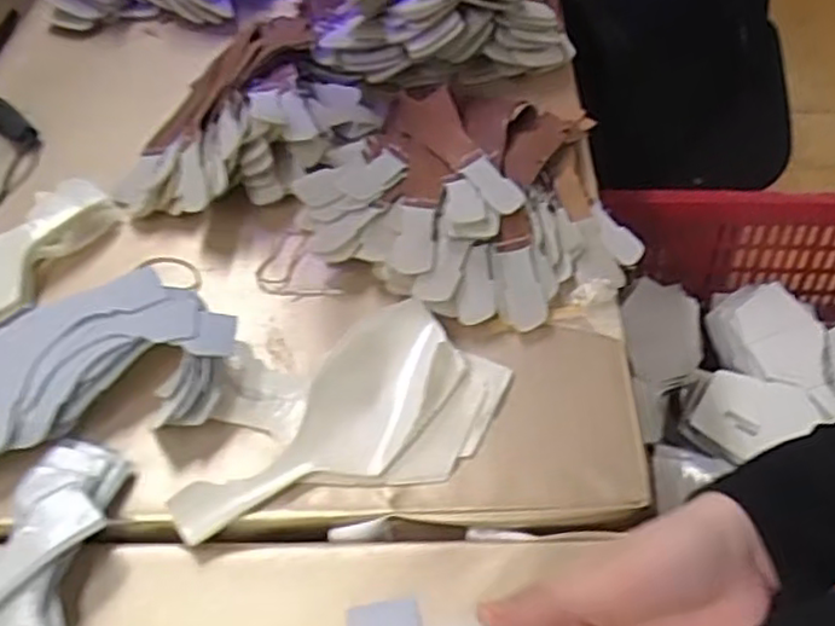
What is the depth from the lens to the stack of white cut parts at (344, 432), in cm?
45.5
